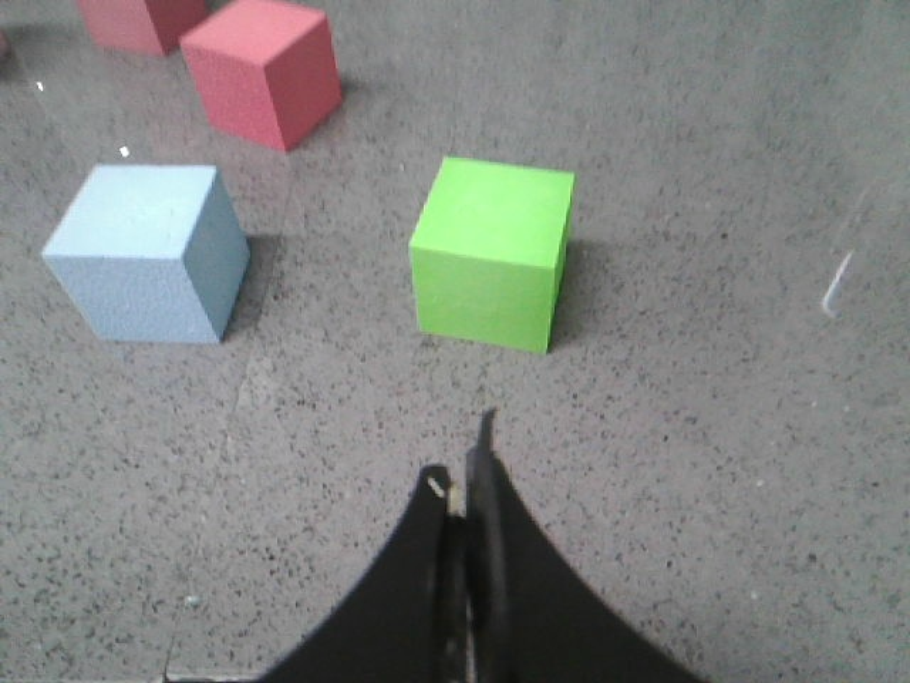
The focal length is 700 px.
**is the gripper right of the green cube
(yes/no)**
no

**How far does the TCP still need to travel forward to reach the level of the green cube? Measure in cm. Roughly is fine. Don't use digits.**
nineteen centimetres

